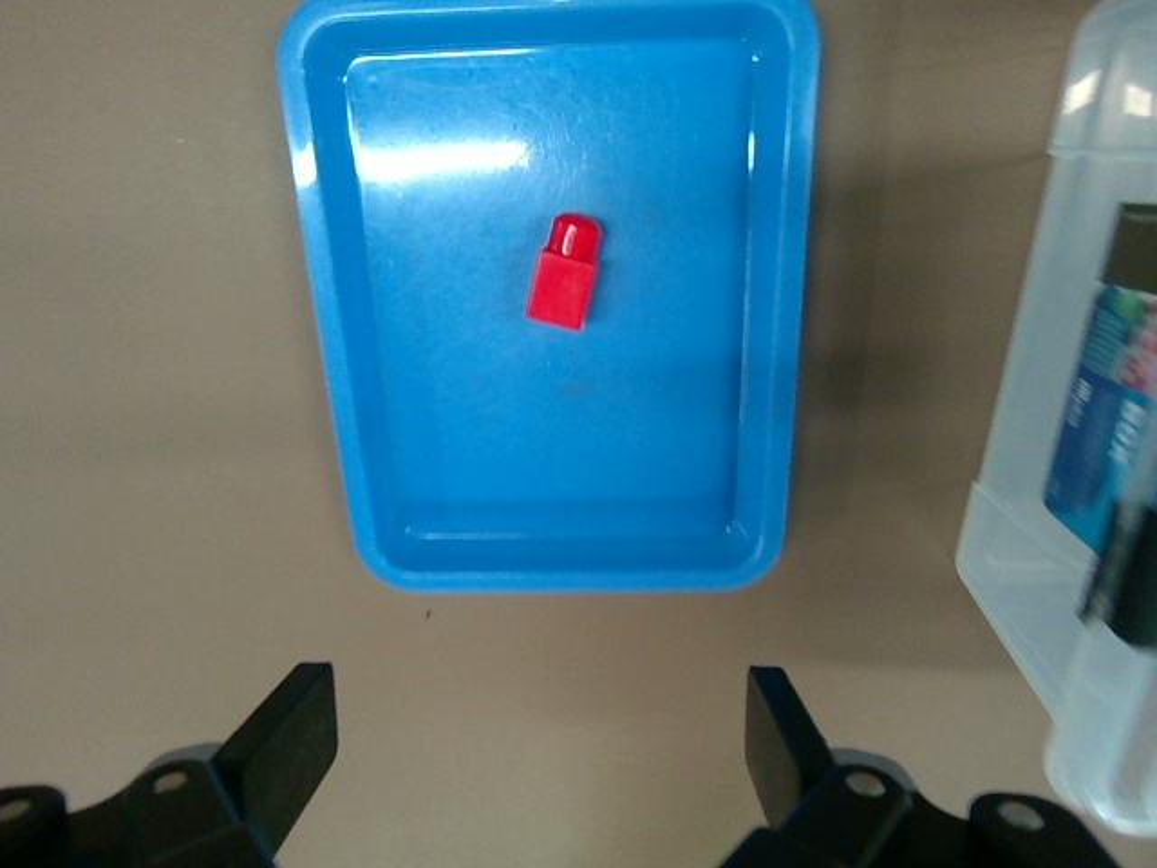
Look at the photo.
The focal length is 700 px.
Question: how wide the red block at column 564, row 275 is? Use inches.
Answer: 1.2 in.

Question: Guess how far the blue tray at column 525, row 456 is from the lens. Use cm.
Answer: 43.7 cm.

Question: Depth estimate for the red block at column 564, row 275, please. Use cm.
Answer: 36.7 cm.

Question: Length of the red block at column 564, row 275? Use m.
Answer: 0.058 m.

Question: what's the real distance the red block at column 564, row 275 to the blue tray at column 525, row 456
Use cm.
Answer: 12.2 cm.

